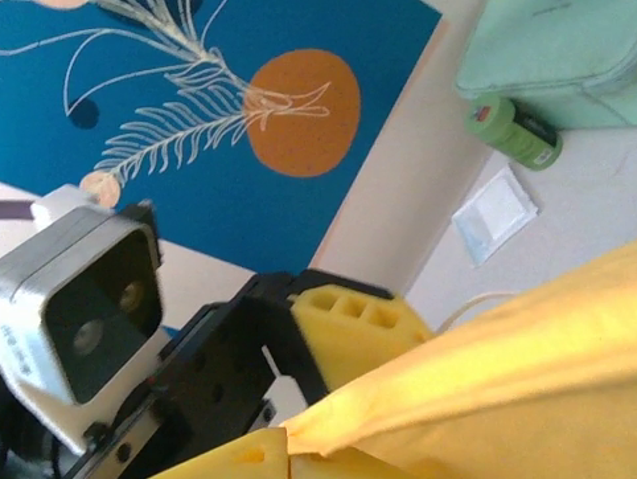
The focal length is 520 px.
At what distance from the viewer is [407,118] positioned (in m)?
0.723

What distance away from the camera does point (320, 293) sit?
0.665 feet

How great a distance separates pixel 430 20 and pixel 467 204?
0.787 ft

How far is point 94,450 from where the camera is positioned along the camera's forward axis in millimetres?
159

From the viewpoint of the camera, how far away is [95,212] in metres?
0.145

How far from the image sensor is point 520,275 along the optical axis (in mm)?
599

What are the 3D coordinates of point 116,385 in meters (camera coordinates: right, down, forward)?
(-0.069, 0.050, 0.171)

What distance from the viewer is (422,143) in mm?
744

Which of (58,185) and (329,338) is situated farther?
(58,185)

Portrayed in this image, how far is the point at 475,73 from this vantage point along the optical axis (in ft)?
2.127

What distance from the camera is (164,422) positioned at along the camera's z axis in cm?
17.6

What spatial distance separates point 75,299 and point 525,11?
63.1cm

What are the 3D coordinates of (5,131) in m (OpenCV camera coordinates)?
(-0.357, -0.124, 0.573)

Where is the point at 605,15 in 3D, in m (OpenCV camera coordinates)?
(0.267, -0.208, 0.512)

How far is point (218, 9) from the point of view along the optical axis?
23.61 inches

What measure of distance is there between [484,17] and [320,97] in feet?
0.736

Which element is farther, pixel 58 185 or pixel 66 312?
pixel 58 185

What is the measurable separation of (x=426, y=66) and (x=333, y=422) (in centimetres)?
68.6

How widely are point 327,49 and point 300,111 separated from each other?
80 millimetres

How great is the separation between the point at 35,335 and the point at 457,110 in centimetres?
70.6

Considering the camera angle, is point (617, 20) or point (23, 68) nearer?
point (617, 20)

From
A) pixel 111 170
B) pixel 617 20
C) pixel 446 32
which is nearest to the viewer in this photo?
pixel 617 20

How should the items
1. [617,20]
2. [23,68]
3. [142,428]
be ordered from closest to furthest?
[142,428] < [617,20] < [23,68]
